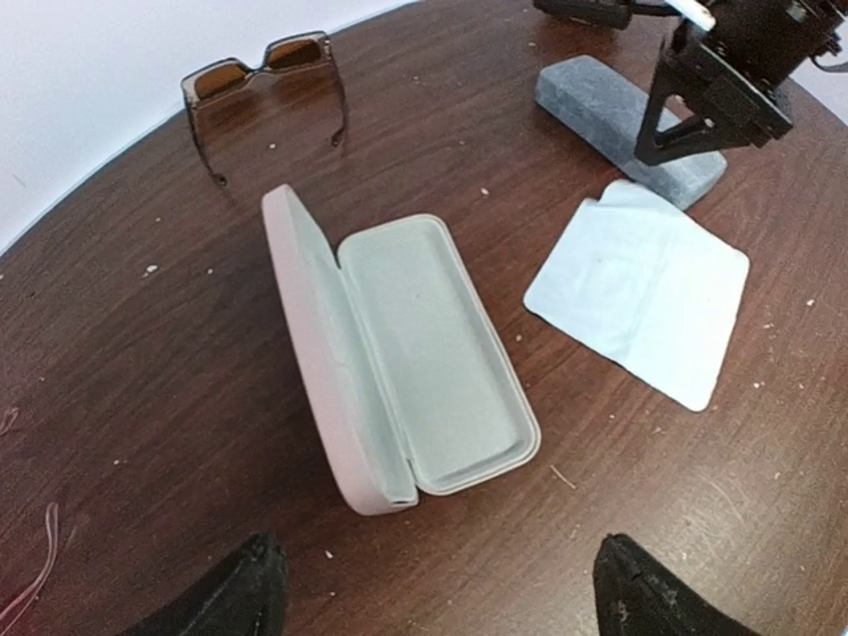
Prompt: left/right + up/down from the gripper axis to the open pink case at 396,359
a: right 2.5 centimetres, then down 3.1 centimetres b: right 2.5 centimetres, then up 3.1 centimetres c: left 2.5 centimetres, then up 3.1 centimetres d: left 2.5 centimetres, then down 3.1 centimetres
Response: d: left 2.5 centimetres, then down 3.1 centimetres

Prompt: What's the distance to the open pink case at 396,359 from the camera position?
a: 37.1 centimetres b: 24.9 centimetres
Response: b: 24.9 centimetres

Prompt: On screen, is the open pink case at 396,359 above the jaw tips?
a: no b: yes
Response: b: yes

